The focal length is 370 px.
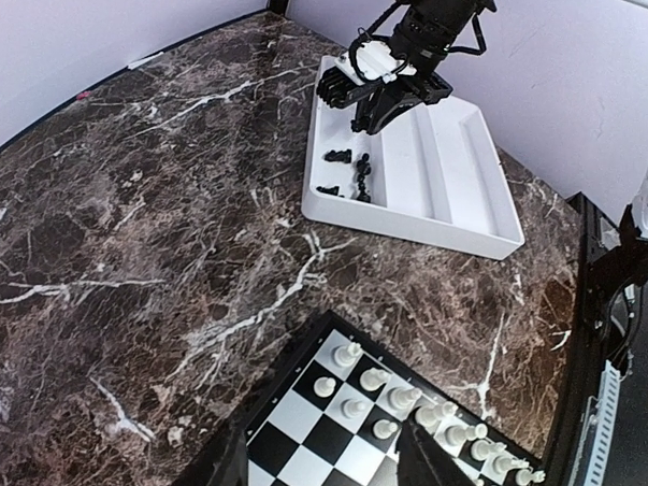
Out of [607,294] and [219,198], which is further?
[607,294]

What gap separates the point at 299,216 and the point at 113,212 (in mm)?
189

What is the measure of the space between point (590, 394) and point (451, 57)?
1.910 feet

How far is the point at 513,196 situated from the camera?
514mm

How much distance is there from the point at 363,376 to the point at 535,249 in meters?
0.34

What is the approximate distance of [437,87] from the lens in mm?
351

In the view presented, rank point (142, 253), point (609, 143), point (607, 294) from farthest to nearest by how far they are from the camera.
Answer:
point (609, 143)
point (607, 294)
point (142, 253)

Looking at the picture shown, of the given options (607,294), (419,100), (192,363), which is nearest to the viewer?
(192,363)

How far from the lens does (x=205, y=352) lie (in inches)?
11.10

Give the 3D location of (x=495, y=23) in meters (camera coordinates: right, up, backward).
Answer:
(0.291, 0.370, -0.500)

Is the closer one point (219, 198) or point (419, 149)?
point (219, 198)

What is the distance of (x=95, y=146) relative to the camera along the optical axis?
0.35 m

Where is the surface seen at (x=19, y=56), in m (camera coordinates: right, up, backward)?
(-0.351, 0.220, -0.287)

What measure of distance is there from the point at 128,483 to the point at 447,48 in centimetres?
47.8

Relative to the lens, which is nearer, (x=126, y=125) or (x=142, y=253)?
(x=142, y=253)

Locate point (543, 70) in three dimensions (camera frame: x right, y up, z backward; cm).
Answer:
(37.6, 29.5, -50.8)

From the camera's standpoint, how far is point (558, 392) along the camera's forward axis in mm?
354

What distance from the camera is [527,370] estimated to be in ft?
1.18

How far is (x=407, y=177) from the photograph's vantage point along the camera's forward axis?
45.1cm

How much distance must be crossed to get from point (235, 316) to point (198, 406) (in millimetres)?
84

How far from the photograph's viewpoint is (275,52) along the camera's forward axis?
0.54 metres

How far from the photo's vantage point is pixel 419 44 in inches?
12.39

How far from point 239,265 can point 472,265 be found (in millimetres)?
267
